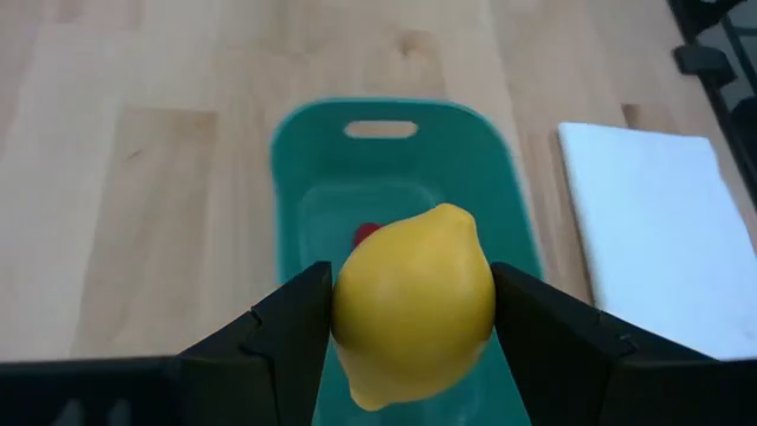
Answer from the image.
To grasp the yellow lemon, what opening width is needed (centimetres)?
Around 4.0 centimeters, I'd say.
Work out how far the yellow lemon is from the camera's viewpoint. [centimetres]
Depth: 8.2 centimeters.
How far from the teal tupperware located at (350, 181) is the yellow lemon located at (414, 291) (centimetres)?
About 13.2 centimeters, straight-line.
The teal tupperware — depth (centimetres)?
It's about 20.6 centimeters away.
